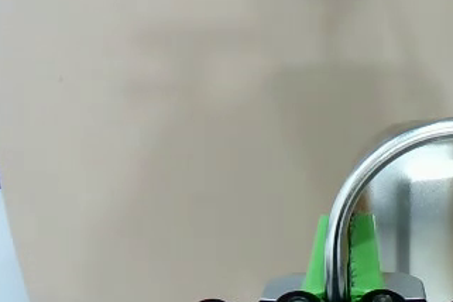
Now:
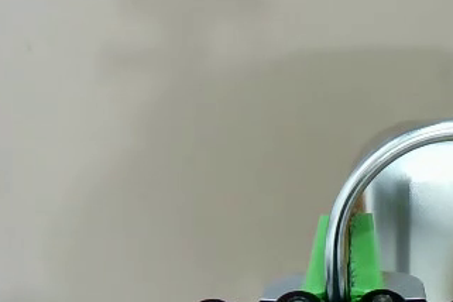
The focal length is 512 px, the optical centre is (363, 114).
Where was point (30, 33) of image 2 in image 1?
[62, 69]
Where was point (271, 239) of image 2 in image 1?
[272, 236]
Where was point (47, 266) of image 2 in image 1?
[78, 269]
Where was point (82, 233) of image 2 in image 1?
[110, 238]
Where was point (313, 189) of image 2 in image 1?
[306, 192]
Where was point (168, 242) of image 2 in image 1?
[185, 242]
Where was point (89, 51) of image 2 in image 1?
[114, 83]
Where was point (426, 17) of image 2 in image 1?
[393, 43]
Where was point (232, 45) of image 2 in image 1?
[233, 74]
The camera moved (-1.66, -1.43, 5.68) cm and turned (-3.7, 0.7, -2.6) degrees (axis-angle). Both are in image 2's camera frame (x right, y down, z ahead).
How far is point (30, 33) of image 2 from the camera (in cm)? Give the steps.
In image 1: (62, 69)
Lens distortion: too large to triangulate
Estimated depth ≈ 26.6 cm
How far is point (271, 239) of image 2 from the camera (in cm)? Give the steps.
In image 1: (272, 236)
Lens distortion: small
With the camera's turn undone = (272, 236) rotated by (3.7, -0.7, 2.6) degrees = (262, 197)
Shift in y = 197 - 239 = -42 px
Pixels from centre = 197 - 114 = 83 px
Depth = (focal length * move down - pixels from centre * move ahead) / shift = (512 * (-1.43) - 83 * 5.68) / (-42) = (-732.16 - 471.44) / (-42) = -1203.6 / (-42) = 28.7 cm
